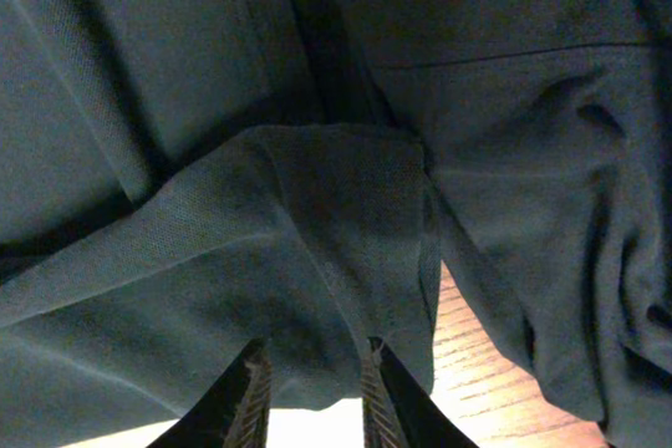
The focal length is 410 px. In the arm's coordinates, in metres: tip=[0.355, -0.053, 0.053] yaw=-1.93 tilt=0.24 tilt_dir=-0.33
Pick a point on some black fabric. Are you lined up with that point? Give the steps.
Black fabric: pixel (554, 93)
Going straight down, the gripper lands at: (318, 293)
Gap right in the image ≈ 0.068 m
Gap up in the image ≈ 0.067 m
Image right, in the arm's axes = (cos(yaw), sin(yaw)) = (cos(-1.93), sin(-1.93)) = (-0.352, -0.936)
Image up, in the arm's axes = (-sin(yaw), cos(yaw)) = (0.936, -0.352)
Move = gap right × image right + gap up × image up = 0.068 × (-0.352, -0.936) + 0.067 × (0.936, -0.352) = (0.039, -0.087) m
New position = tip + move = (0.355, -0.053) + (0.039, -0.087) = (0.394, -0.140) m
Length of the move = √(0.039² + (-0.087)²) = 0.095 m
Lined up (within 0.02 m)? 0.095 ≥ 0.02, so no
